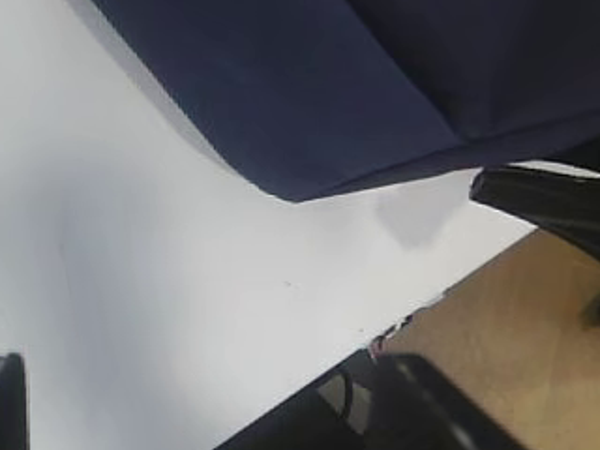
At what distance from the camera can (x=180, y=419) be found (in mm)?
367

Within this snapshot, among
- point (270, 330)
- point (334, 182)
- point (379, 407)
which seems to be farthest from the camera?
point (270, 330)

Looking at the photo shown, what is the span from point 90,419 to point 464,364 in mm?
1095

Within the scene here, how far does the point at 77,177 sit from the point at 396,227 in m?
0.143

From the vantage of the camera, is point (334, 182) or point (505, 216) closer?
point (334, 182)

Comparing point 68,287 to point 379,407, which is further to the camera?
point 68,287

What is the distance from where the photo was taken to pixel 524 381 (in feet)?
4.743

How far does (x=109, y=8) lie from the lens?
329 mm

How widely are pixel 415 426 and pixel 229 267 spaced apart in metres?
0.275

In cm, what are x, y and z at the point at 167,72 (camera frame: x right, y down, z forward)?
(-4.7, -5.5, 32.5)

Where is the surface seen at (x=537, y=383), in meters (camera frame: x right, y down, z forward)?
(0.350, 0.235, 1.458)

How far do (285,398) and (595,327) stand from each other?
1210mm

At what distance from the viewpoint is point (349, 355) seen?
15.79 inches

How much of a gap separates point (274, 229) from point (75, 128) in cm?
9.3

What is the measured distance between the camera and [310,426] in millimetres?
938

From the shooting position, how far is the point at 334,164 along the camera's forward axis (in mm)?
280

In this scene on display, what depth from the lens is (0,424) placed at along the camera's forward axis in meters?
0.100

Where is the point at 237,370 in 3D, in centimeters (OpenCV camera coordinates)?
(-2.6, 5.9, 37.7)

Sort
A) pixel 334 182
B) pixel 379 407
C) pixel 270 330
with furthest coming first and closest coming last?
pixel 270 330 → pixel 334 182 → pixel 379 407

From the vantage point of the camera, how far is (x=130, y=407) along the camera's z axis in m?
0.357

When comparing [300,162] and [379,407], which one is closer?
[379,407]

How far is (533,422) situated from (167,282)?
3.921 ft

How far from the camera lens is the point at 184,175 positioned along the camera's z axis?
14.36 inches
